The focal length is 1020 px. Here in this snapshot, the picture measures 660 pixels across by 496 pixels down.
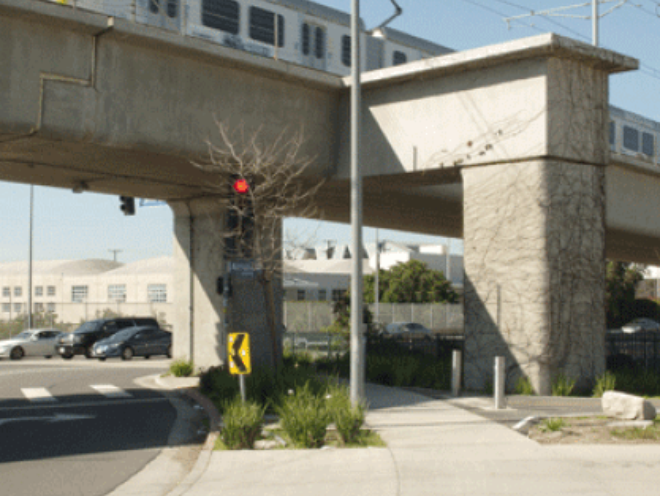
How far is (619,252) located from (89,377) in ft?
92.1

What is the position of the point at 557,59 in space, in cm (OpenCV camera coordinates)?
(449, -372, 2081)

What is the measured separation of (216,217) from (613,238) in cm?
1661

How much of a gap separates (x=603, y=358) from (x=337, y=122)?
25.7ft

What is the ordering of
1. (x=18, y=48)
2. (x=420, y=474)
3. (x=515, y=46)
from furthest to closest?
(x=515, y=46) > (x=18, y=48) > (x=420, y=474)

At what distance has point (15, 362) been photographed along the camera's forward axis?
42.5 meters

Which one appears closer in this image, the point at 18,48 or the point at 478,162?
the point at 18,48

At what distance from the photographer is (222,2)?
2364 centimetres

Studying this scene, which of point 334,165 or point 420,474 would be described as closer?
point 420,474

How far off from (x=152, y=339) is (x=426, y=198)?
17845 millimetres

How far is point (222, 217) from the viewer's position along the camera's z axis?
26802 mm

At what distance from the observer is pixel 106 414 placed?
18.9 metres

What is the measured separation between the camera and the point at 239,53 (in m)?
20.6

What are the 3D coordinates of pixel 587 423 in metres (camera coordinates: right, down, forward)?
(3.73, 2.55, 15.07)

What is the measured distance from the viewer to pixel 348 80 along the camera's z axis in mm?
23094

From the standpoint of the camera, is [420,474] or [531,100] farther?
[531,100]

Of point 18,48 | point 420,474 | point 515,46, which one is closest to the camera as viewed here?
point 420,474

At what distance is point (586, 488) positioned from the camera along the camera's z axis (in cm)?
992

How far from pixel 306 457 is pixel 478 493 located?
121 inches

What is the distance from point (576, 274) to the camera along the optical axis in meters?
21.0

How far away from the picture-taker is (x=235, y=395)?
58.2 ft

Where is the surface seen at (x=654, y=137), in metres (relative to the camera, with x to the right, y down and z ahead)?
(10.91, -3.72, 35.64)

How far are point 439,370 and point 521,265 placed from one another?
3.95 metres
